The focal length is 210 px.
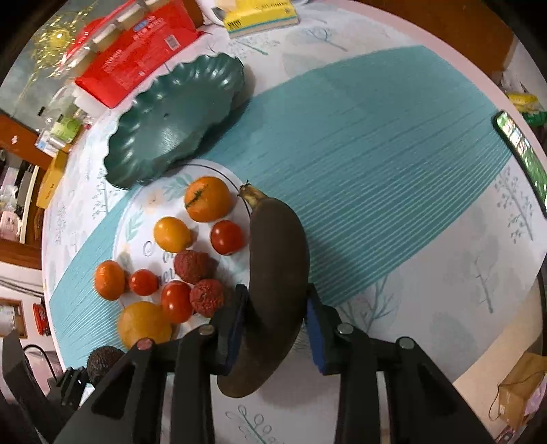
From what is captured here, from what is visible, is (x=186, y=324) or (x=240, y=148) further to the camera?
(x=240, y=148)

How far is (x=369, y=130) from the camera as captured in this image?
6.51 inches

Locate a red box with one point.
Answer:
(136, 51)

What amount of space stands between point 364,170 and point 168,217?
0.572 ft

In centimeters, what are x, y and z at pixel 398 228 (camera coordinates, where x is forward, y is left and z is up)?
(14.4, -9.8, 0.5)

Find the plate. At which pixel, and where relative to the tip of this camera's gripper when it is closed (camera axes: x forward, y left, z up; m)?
[136,218], offset (0.081, 0.166, 0.056)

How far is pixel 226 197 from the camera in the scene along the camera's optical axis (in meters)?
0.163

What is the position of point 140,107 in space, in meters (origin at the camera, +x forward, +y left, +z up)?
(0.251, 0.228, 0.216)

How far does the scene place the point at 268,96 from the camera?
202 millimetres

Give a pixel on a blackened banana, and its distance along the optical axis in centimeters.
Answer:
(273, 273), 10.5 centimeters

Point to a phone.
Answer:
(521,153)

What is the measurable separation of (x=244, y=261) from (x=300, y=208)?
62 millimetres

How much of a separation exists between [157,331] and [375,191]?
217 mm

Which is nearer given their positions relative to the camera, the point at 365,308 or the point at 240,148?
the point at 365,308

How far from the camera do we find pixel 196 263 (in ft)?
0.498

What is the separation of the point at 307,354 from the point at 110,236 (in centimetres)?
27.6

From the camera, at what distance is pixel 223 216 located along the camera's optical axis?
171mm

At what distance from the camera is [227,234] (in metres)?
0.153

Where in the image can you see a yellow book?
[259,17]

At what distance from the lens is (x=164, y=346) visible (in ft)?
0.230

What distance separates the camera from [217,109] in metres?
0.196

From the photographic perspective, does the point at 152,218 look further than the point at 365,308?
Yes
